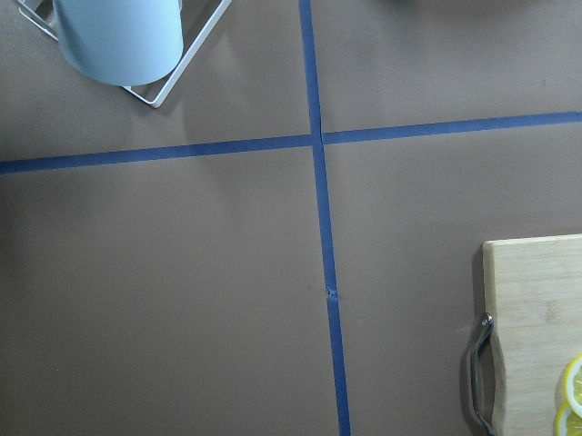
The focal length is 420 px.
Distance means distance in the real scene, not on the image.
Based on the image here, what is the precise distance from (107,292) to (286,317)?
151 mm

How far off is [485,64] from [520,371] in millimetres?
266

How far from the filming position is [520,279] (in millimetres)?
357

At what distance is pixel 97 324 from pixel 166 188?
0.419 feet

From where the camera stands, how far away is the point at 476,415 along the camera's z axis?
0.37 metres

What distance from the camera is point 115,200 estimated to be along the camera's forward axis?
1.154 ft

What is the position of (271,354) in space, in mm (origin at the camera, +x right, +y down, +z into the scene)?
(-17, 115, 362)

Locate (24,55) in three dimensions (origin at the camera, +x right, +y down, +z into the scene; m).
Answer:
(-0.219, -0.135, 0.345)

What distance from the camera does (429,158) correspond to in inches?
14.45

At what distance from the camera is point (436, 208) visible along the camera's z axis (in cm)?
36.8

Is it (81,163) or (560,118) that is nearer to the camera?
(81,163)

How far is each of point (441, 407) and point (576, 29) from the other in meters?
0.35

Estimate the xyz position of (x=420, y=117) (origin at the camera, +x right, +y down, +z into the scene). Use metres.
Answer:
(0.112, -0.089, 0.366)

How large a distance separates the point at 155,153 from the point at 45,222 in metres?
0.11

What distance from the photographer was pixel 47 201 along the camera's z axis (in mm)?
349

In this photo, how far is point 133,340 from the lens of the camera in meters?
0.35

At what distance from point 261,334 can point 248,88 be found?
20.9 cm

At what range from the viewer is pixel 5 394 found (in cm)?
34.9

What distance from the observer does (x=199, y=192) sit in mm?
356
